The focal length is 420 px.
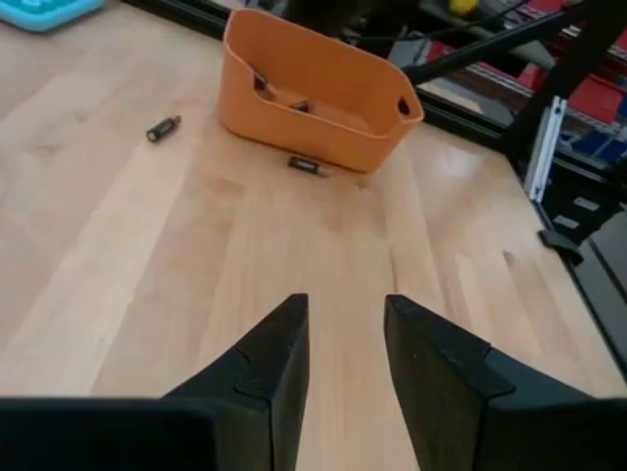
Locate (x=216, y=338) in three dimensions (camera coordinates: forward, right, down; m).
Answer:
(0.264, -0.061, 0.064)

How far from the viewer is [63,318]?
0.775 ft

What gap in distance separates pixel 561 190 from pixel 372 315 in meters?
0.51

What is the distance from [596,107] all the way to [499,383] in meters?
3.11

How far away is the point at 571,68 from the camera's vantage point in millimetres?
571

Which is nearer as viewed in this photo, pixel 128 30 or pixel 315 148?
pixel 315 148

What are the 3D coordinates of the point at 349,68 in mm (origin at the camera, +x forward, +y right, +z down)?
(506, 43, -199)

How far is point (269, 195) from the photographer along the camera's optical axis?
1.256 feet

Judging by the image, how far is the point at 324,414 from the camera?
256 millimetres

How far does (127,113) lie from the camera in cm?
38.8

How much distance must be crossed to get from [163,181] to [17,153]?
103 millimetres

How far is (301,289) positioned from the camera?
0.32 meters

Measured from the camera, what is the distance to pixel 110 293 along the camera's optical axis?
258mm

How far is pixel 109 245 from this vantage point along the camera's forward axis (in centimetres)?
28.2

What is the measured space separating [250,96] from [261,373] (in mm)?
363

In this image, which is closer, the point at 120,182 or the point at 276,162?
the point at 120,182

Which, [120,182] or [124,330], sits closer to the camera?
[124,330]

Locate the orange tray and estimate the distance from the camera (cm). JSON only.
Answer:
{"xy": [315, 97], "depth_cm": 52.5}
